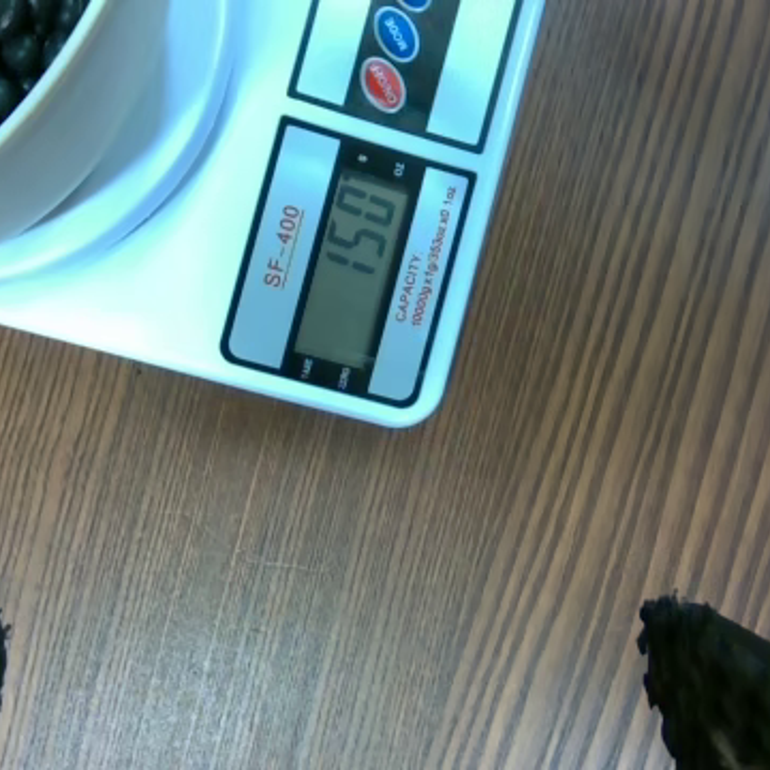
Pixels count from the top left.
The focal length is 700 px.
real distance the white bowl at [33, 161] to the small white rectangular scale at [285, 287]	8.0 cm
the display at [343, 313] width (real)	2.0 cm
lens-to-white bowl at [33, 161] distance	11.8 cm
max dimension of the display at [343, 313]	5.1 cm
